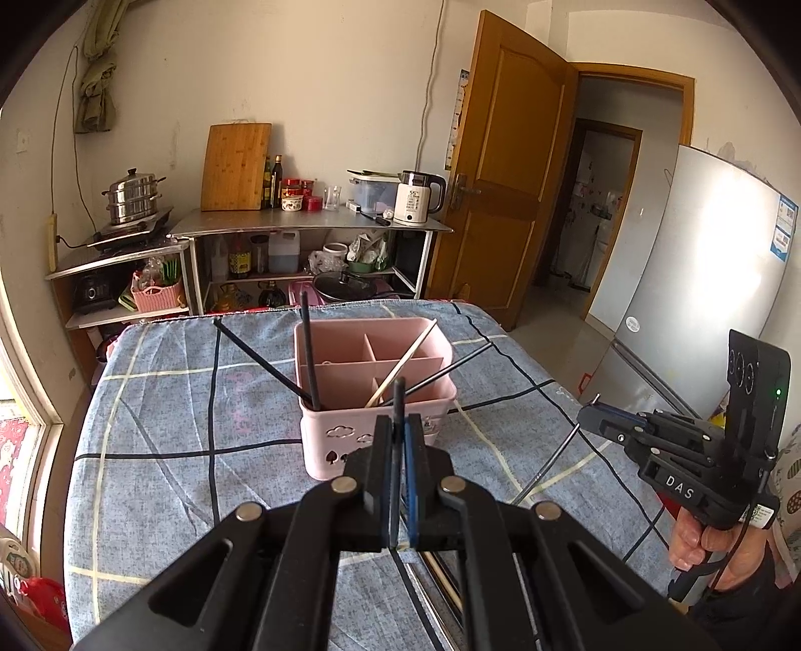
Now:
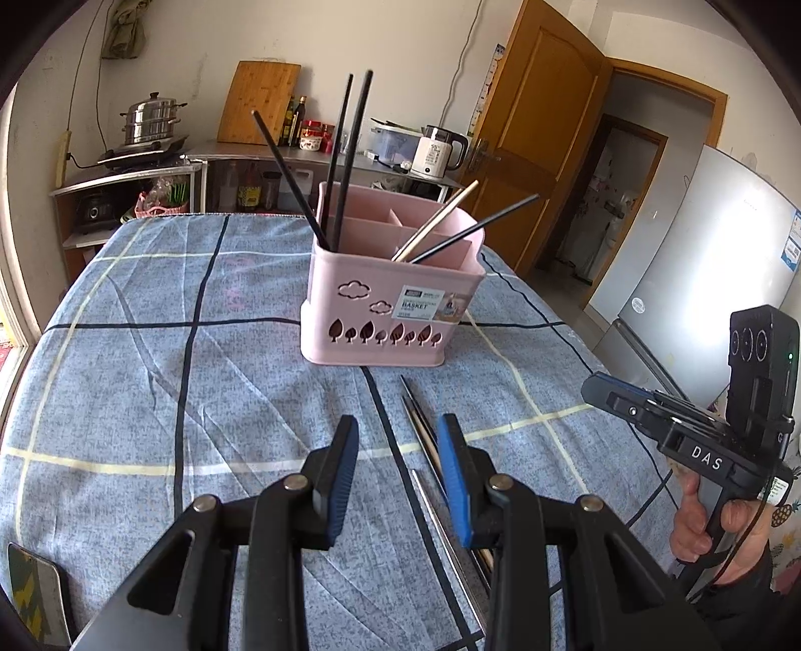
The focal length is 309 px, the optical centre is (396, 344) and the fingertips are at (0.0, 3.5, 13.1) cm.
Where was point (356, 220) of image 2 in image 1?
[334, 365]
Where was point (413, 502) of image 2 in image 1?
[409, 588]
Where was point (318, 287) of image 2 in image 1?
[309, 434]
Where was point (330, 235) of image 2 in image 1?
[310, 388]
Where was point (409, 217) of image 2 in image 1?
[385, 338]
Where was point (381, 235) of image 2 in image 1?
[359, 371]
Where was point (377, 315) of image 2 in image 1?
[364, 443]
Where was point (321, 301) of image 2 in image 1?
[314, 443]
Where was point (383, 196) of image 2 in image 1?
[358, 322]
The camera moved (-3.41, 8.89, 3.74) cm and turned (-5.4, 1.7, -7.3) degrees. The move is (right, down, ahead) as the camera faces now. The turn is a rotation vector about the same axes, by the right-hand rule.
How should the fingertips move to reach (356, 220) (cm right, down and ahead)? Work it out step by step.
Same point in image 1: (334, 365)
Lens distortion: too large to triangulate
Depth ≈ 24.2 cm
Right of the camera ≈ -3.3 cm
Down from the camera ≈ -10.3 cm
From the fingertips = (right, down, depth) − fingertips = (-3.3, -10.3, 24.2) − (0.0, 3.5, 13.1) = (-3.3, -13.8, 11.1) cm
Between the fingers? no
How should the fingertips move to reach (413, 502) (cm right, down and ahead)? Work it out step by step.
Same point in image 1: (409, 588)
Lens distortion: too large to triangulate
Depth ≈ 19.8 cm
Right of the camera ≈ 1.3 cm
Down from the camera ≈ 11.2 cm
From the fingertips = (right, down, depth) − fingertips = (1.3, 11.2, 19.8) − (0.0, 3.5, 13.1) = (1.3, 7.7, 6.7) cm
Between the fingers? no
